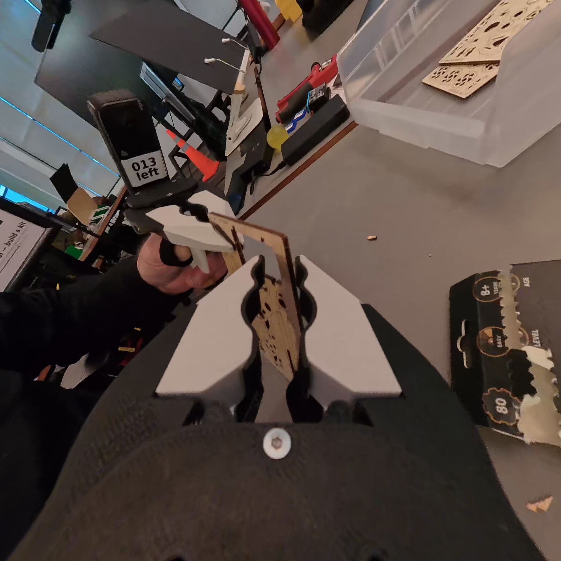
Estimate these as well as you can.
Could you estimate how much farther the spot at [163, 50] is from the camera than the spot at [534, 474]? (Unit: m) Round it. Digits only.
=> 0.42
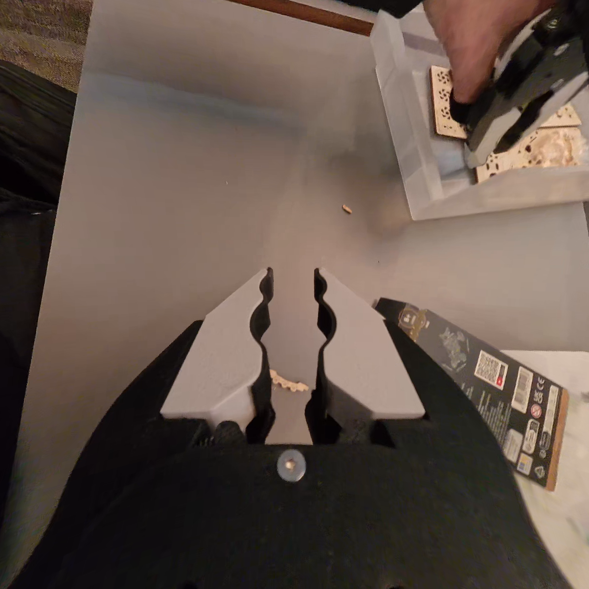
Could you estimate how much farther the spot at [145, 272] is from the camera than the spot at [340, 456]? (Unit: m) Round it. Digits only.
=> 0.16
